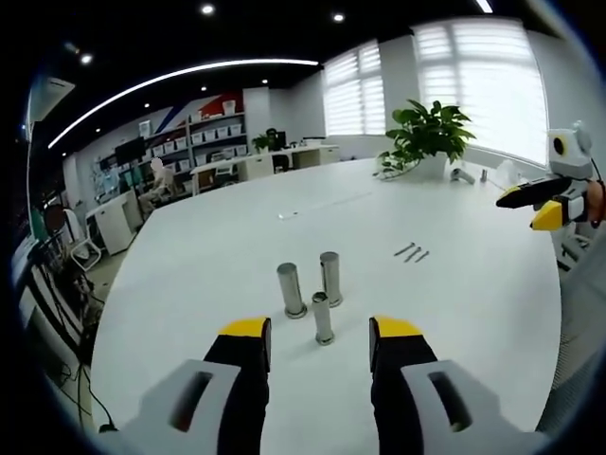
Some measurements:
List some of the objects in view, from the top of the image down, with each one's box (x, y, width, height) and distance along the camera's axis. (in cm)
- green potted plant: [378, 100, 97, 78]; 67.8 cm
- white storage bin: [223, 100, 13, 16]; 408.9 cm
- white storage bin: [204, 129, 12, 13]; 411.0 cm
- white storage bin: [191, 133, 12, 12]; 398.3 cm
- white storage bin: [176, 137, 11, 13]; 380.8 cm
- white desk: [190, 145, 150, 50]; 275.8 cm
- white storage bin: [223, 147, 13, 12]; 457.3 cm

